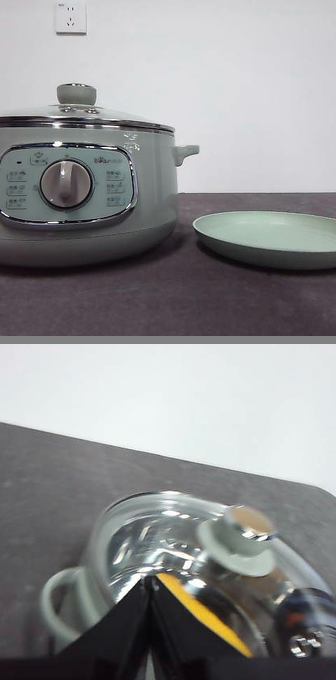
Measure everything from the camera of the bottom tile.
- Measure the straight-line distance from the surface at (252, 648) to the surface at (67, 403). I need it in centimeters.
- Somewhere around 57.6 cm.
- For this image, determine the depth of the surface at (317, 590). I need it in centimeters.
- Around 37.5 cm.
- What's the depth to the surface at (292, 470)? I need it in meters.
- Close to 1.055 m.
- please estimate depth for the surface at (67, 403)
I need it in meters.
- 0.728 m from the camera.
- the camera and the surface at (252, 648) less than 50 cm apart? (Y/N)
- Y
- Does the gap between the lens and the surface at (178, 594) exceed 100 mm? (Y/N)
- Y
